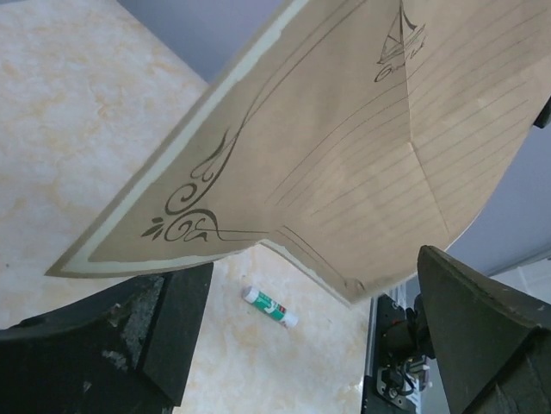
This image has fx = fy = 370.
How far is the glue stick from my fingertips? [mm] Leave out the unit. 361
